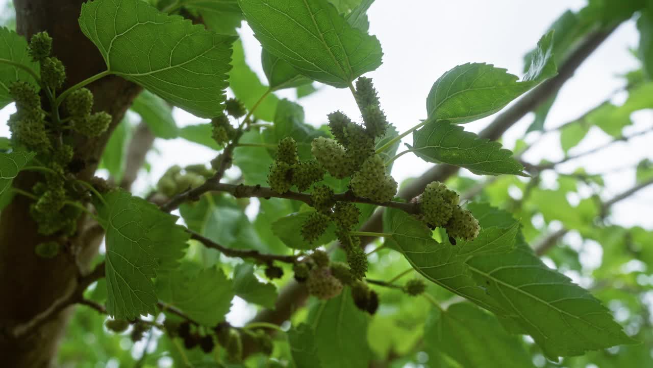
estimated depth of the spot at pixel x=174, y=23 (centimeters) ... 24.2
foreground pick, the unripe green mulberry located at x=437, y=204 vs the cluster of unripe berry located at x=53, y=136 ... unripe green mulberry
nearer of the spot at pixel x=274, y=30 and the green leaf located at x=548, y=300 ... spot at pixel x=274, y=30
